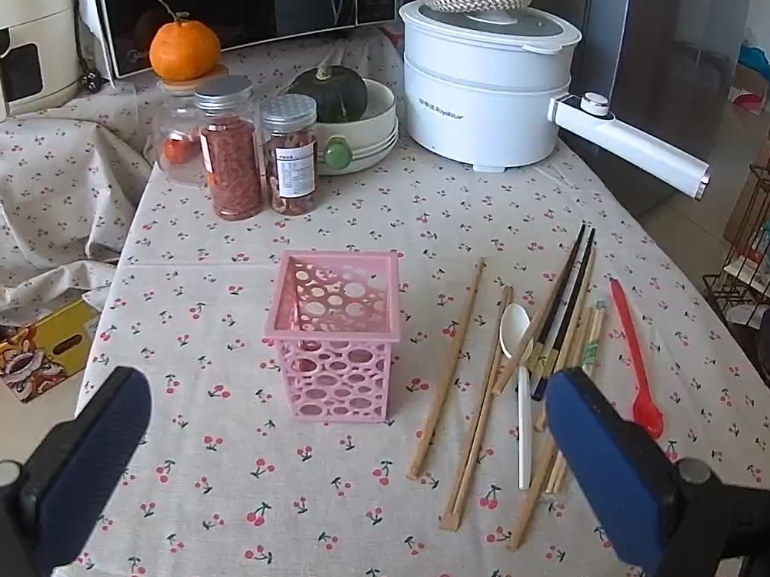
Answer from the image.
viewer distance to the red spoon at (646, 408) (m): 0.30
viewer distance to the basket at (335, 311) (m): 0.34
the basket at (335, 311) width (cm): 8
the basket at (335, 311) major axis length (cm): 12
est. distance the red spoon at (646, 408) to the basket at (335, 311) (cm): 26
